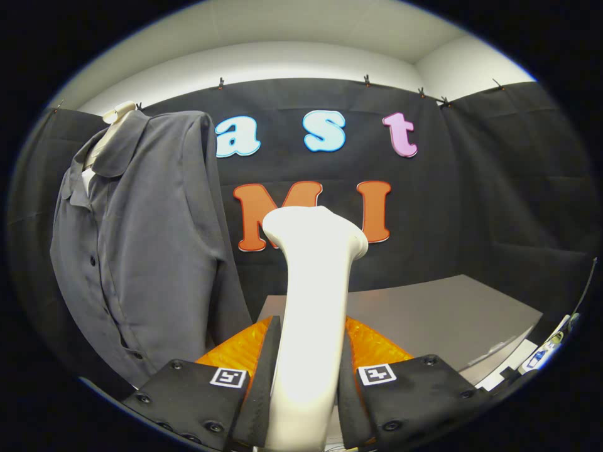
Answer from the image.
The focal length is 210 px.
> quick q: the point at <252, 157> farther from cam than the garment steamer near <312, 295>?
Yes
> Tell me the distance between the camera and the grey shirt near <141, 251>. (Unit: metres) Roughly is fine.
0.21m
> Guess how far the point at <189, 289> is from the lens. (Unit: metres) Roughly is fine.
0.22m
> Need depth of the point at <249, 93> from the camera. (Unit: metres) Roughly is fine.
0.90m
